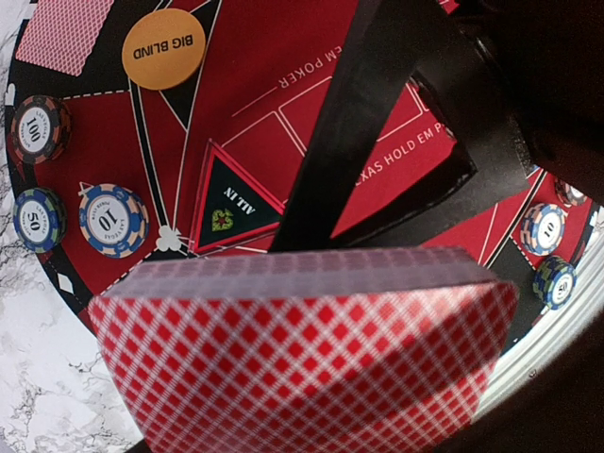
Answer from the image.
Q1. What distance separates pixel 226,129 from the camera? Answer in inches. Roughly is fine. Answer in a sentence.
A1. Judging by eye, pixel 226,129 is 6 inches from the camera.

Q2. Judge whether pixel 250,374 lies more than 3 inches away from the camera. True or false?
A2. False.

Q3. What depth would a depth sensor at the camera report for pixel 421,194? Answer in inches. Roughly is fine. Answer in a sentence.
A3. The scene depth at pixel 421,194 is 3 inches.

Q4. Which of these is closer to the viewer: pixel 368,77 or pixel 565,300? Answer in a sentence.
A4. Comparing pixel 368,77 and pixel 565,300, the smaller distance from the camera belongs to pixel 368,77.

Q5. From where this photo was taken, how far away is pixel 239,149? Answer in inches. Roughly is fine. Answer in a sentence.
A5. From the viewpoint of this photo, pixel 239,149 is 7 inches away.

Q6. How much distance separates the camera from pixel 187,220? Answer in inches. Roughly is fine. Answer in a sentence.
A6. The depth of pixel 187,220 is 7 inches.

